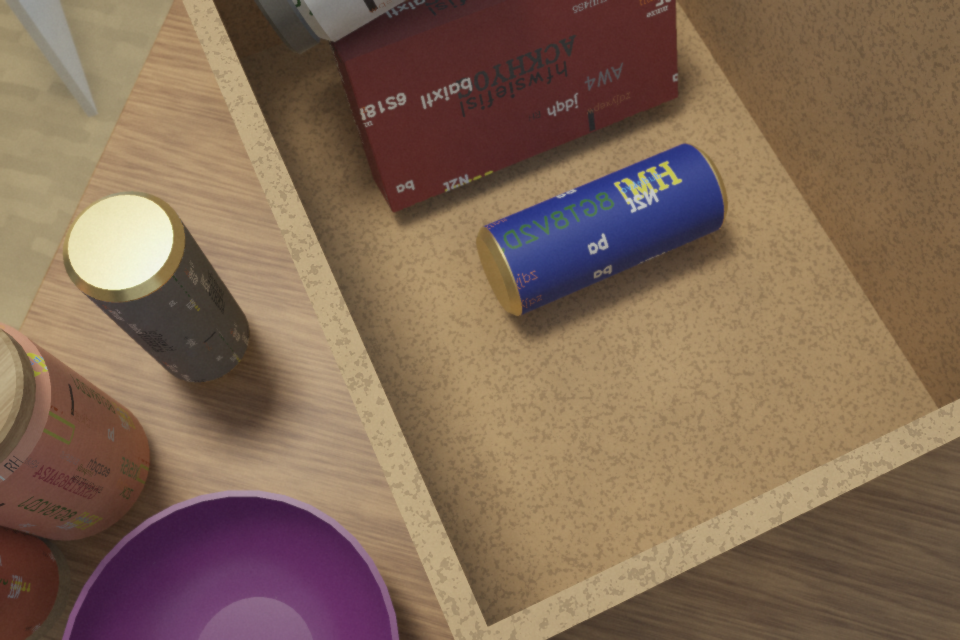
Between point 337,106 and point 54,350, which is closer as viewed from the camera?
point 54,350

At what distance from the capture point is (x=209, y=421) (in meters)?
0.516

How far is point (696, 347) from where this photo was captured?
1.733 feet

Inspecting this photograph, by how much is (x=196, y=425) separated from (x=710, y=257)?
0.308m

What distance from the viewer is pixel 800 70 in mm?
510

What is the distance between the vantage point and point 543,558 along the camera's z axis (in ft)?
1.603

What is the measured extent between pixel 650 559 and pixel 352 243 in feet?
1.053

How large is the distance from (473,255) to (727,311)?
5.89 inches

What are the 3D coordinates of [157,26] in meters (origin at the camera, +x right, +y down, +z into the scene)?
(-0.508, -0.462, 1.473)

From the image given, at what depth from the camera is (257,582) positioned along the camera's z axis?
18.96 inches

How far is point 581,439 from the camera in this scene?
20.09 inches

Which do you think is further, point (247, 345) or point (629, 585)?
point (247, 345)

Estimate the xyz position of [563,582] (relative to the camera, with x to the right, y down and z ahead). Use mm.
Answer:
(43, 136, 485)

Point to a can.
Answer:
[156,285]

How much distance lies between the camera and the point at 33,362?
0.387 metres

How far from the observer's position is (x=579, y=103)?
0.540m

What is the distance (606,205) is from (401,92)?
0.405ft

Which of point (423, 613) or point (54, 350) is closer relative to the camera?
point (423, 613)
